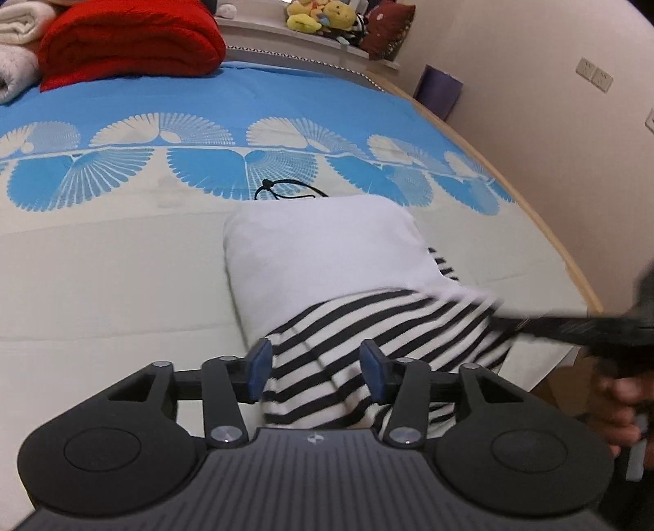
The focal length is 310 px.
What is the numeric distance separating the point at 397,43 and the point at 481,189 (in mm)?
994

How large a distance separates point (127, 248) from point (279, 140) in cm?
36.7

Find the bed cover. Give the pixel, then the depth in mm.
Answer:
[122, 244], 276 mm

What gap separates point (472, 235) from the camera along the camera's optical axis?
0.541 meters

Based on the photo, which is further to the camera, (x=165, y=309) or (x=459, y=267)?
(x=459, y=267)

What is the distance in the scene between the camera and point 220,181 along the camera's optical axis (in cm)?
40.2

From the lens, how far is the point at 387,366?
102 millimetres

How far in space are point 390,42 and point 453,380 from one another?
1.583m

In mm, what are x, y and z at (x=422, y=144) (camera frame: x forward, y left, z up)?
(801, -298, 370)

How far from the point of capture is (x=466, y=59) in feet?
3.625

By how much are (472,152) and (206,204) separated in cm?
93.8

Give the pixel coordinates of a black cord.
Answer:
(282, 191)

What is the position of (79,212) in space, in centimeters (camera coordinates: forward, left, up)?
(27.8, 29.3, 7.1)

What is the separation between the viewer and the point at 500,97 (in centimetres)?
102.3

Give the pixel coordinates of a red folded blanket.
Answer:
(131, 41)

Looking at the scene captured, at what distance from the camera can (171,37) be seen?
53.7 cm

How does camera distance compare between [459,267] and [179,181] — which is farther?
[459,267]

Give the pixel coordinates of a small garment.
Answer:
(327,261)

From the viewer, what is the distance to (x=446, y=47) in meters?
1.166

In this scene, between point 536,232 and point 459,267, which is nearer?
point 459,267

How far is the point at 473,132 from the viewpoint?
3.911ft
